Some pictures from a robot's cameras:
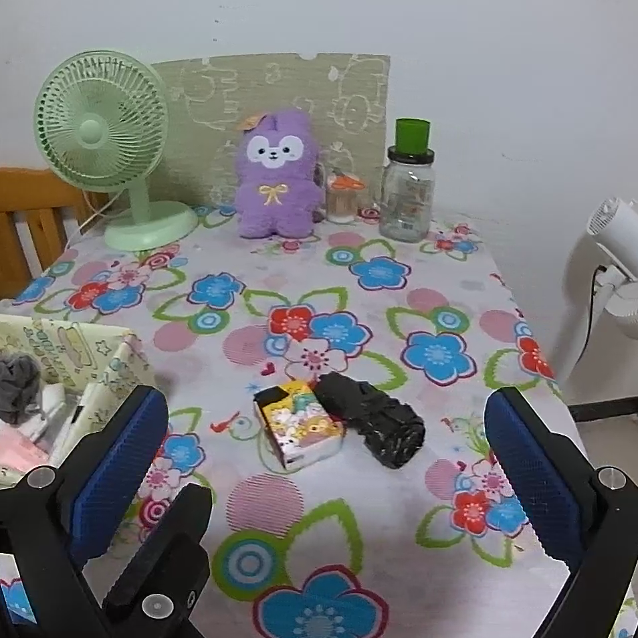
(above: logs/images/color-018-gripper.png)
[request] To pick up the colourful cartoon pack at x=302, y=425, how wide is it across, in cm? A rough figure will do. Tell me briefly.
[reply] Approximately 5 cm.
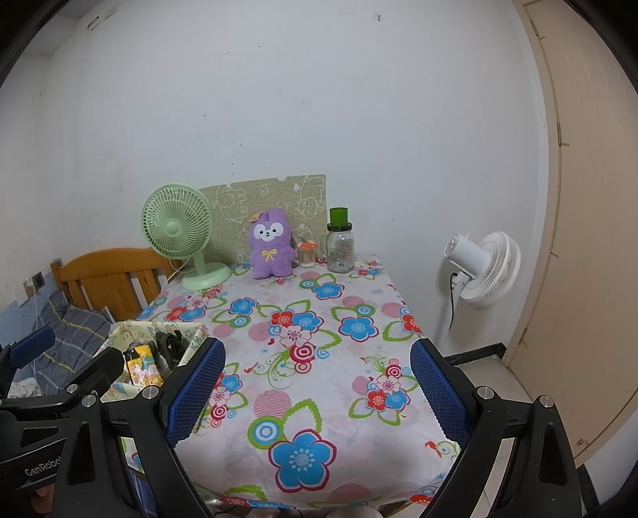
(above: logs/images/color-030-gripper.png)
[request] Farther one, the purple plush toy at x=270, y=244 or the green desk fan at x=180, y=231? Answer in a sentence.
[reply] The purple plush toy is further away.
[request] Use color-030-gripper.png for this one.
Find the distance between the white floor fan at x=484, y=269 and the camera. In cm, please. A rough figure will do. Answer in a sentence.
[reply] The depth is 68 cm.
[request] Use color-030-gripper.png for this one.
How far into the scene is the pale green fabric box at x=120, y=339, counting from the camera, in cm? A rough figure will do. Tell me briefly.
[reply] Somewhere near 34 cm.
